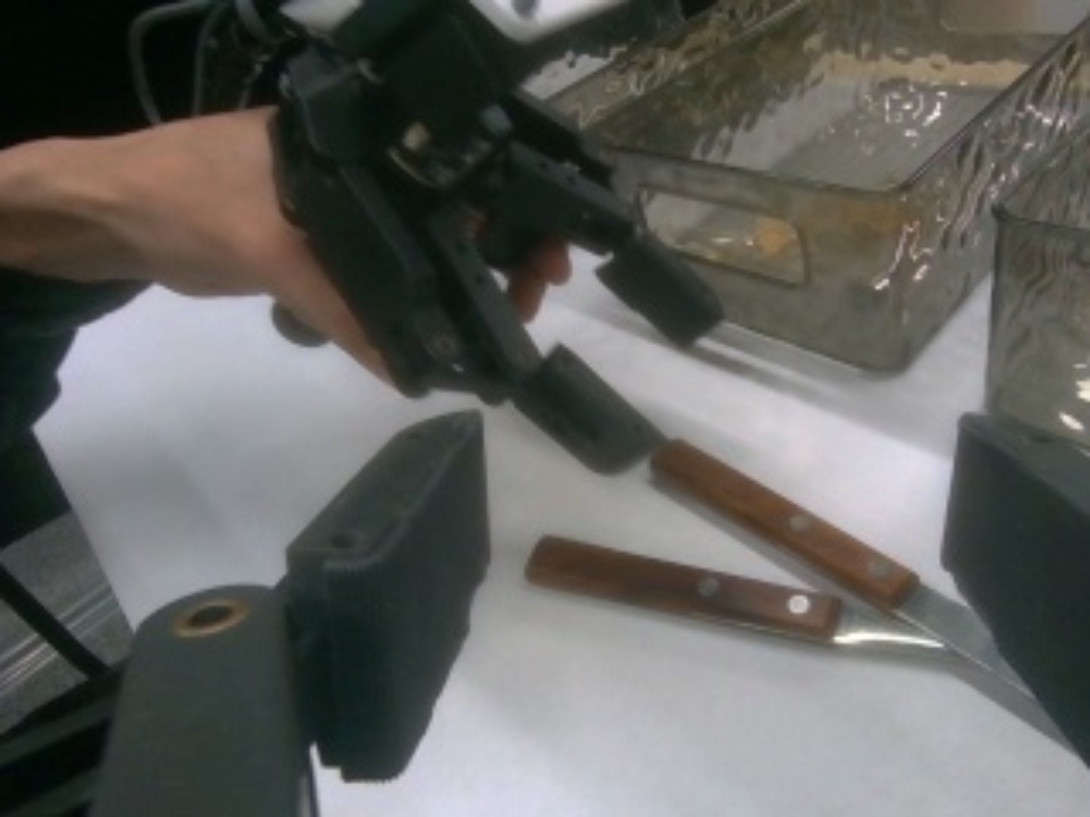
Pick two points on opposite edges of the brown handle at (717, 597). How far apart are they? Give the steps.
Actual span ≈ 9.5 cm
Opposite edges: (532, 558), (835, 622)
Span in the image = √((835 - 532)² + (622 - 558)²) = 310 px
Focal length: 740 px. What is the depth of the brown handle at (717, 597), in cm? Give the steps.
Depth = focal length × actual span / span in the image = 740 × 9.5 / 310 = 22.7 cm
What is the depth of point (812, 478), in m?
0.25
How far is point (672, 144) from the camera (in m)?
0.36
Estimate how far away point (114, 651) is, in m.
1.10
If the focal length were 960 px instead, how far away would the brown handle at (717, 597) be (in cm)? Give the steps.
Depth = focal length × actual span / span in the image = 960 × 9.5 / 310 = 29.4 cm
